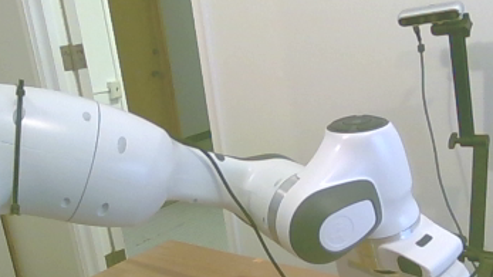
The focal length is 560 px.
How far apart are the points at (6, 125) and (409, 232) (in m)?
0.43
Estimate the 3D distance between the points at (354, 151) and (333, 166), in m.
0.03
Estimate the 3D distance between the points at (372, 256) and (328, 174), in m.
0.13
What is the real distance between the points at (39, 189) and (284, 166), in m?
0.29
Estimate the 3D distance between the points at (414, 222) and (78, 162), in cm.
37.9
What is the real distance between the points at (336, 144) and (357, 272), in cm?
22.1
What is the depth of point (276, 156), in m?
0.68
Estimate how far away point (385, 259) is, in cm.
63.5
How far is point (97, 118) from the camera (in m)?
0.47
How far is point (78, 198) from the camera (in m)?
0.46
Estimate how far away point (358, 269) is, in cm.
73.1
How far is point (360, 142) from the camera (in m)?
0.58
